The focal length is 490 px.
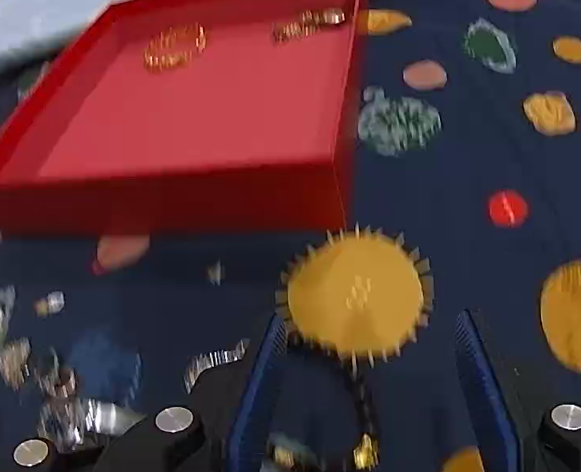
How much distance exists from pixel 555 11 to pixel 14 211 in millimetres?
432

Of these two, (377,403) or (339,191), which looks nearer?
(377,403)

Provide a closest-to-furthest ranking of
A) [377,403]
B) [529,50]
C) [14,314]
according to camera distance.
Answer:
[377,403] < [14,314] < [529,50]

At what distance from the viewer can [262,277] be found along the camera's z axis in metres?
0.241

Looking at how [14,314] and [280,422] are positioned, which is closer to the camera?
[280,422]

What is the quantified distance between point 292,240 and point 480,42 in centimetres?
21.4

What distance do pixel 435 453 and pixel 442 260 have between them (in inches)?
3.55

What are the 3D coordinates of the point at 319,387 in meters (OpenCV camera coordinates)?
(0.011, 0.063, 0.201)

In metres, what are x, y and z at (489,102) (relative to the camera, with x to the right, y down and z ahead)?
(0.123, -0.083, 0.284)

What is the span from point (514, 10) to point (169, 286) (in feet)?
1.090

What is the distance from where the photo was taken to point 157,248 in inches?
10.51

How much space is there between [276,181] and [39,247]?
17.4cm

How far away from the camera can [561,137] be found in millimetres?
254

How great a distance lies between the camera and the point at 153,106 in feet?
1.176

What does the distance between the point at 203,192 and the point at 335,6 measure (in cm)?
23.7

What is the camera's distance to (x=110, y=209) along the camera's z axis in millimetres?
258

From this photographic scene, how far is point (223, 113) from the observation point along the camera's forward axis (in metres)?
0.333

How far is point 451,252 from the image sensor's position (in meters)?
0.225

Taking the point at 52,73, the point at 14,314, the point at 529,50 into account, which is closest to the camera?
the point at 14,314

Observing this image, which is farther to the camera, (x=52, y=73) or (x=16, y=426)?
(x=52, y=73)

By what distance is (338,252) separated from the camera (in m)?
0.239

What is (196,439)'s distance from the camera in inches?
3.13

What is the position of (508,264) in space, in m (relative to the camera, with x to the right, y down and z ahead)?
(0.100, 0.014, 0.214)
